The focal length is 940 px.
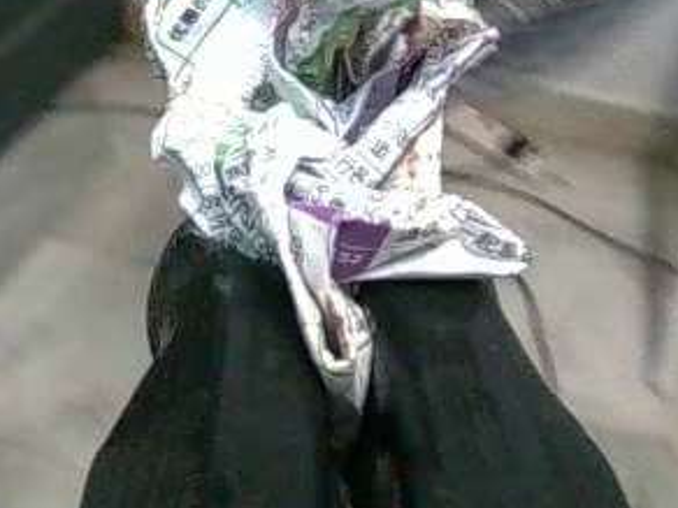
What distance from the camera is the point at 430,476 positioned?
0.064 meters

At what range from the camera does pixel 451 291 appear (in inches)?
2.98

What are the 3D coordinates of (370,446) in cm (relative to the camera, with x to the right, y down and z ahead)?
(0.2, 1.4, 7.1)

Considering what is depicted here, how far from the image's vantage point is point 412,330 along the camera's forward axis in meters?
0.072

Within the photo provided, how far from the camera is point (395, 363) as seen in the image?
70 millimetres

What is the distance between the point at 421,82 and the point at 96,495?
0.151ft

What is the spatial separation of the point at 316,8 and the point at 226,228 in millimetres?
23

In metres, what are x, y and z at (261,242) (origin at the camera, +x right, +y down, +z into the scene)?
(-0.007, -0.001, 0.077)

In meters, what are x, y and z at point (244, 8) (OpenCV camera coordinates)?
(-0.009, -0.024, 0.089)

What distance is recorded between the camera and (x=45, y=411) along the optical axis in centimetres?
99.7

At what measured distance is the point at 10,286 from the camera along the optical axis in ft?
3.676

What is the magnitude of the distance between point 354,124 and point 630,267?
1132mm

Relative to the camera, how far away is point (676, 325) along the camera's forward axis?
1.020 m

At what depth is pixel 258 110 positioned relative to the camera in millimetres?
88

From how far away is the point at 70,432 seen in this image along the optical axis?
983 millimetres

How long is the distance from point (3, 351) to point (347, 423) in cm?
105.6
